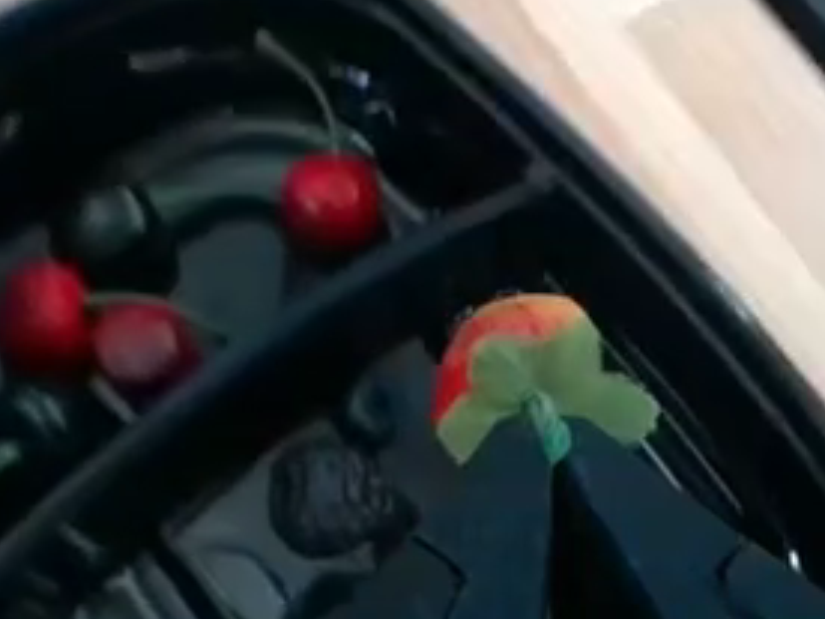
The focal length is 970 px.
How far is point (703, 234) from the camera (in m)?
0.28
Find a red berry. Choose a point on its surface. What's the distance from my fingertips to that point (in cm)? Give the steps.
Where the fingertips would meet: at (546, 461), depth ≈ 11.0 cm
Red berry: at (40, 324), depth ≈ 21.4 cm
Ahead = object depth - fingertip depth = 21.4 - 11.0 = 10.4 cm
Right of the fingertips ≈ -10.2 cm
Down from the fingertips ≈ -1.2 cm
Distance = √(ahead² + right² + down²) = √(10.4² + (-10.2)² + (-1.2)²) = 14.6 cm
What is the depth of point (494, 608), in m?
0.06
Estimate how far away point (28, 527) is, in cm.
18.5
